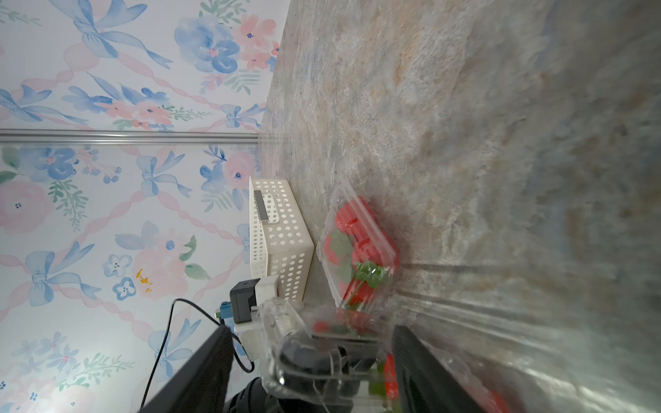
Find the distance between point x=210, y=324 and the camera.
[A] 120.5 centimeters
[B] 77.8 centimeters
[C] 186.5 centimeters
B
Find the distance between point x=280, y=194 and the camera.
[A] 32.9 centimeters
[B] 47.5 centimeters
B
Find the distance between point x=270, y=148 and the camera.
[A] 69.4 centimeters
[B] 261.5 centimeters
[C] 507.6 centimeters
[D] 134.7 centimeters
A
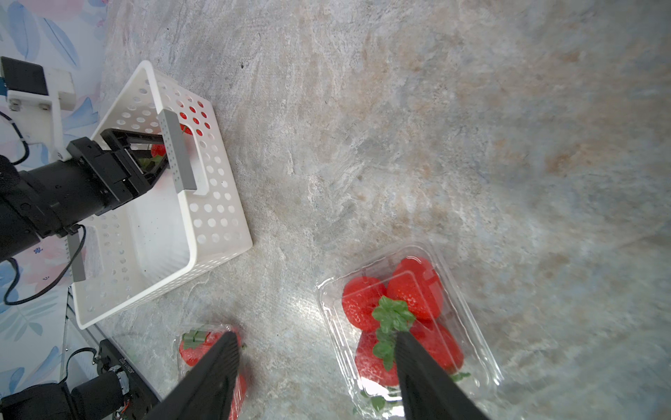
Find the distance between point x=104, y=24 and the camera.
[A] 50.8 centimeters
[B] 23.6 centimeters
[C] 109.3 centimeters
A
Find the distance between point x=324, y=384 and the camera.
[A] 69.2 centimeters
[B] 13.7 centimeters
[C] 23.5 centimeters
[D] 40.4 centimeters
C
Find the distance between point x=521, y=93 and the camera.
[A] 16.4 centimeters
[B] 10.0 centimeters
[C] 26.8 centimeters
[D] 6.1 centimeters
A
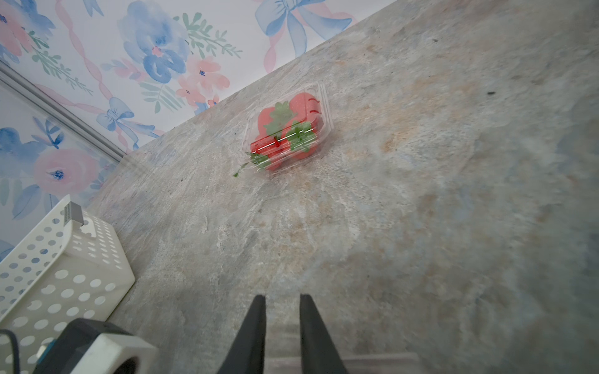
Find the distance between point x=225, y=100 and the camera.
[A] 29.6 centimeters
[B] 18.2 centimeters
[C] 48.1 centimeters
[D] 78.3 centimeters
C
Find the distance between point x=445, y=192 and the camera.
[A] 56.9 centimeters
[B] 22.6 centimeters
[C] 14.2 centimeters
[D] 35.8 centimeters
C
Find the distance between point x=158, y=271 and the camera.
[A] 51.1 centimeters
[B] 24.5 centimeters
B
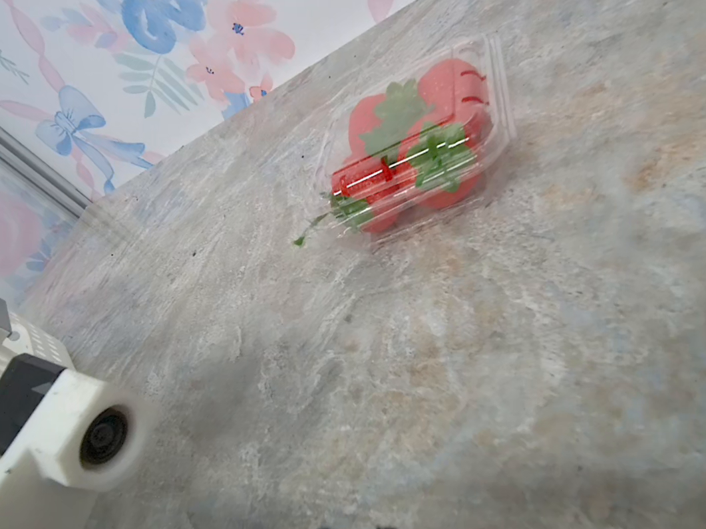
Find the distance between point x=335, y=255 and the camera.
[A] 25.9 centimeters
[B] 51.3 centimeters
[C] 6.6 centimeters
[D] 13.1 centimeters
A
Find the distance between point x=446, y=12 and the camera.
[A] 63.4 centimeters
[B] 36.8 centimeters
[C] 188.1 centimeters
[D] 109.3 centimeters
B
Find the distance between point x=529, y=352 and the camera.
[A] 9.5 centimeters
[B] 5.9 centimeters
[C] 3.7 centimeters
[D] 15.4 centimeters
D
